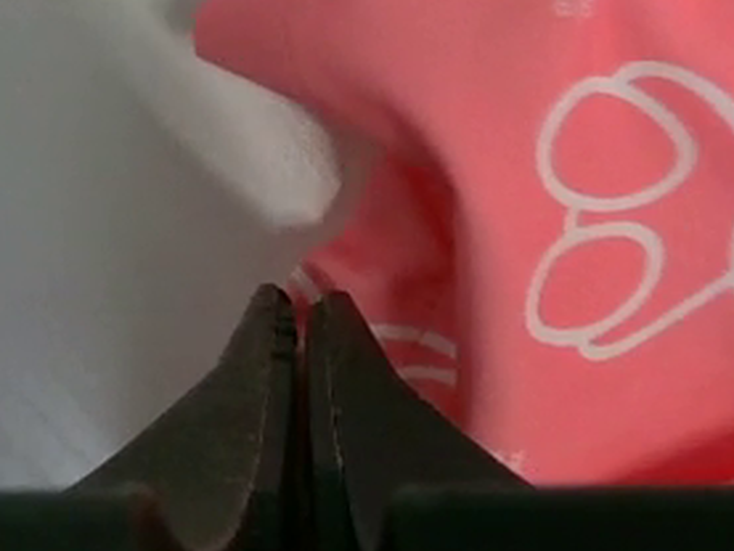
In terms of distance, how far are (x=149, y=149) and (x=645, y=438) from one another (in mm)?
86

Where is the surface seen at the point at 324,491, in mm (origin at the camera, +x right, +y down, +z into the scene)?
(-3, 16, 81)

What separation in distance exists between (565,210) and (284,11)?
48 millimetres

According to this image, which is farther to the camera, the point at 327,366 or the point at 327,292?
the point at 327,292

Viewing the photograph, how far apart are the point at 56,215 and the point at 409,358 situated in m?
0.059

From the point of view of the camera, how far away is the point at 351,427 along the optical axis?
9.5 cm

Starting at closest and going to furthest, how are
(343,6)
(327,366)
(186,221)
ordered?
(327,366)
(343,6)
(186,221)

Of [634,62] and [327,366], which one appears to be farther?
[634,62]

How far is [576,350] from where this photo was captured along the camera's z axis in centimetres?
15.1

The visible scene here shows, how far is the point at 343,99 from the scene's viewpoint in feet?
0.471

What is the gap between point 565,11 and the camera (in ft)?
0.460

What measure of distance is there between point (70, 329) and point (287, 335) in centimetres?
5.4

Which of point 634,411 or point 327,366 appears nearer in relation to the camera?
point 327,366

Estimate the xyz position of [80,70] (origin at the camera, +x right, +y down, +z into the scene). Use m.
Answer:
(-0.044, -0.032, 0.157)

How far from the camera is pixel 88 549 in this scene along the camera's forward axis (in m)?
0.034

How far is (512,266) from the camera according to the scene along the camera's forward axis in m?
0.146

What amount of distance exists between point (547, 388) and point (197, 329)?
2.17 inches

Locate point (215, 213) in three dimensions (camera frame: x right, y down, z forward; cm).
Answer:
(-2.4, -1.0, 16.4)

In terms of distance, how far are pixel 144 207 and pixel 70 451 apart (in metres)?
0.041

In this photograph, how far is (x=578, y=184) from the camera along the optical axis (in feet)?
0.478

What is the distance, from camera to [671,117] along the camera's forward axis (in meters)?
0.146

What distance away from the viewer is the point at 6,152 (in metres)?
0.157

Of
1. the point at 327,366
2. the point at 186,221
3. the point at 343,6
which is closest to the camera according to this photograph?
the point at 327,366
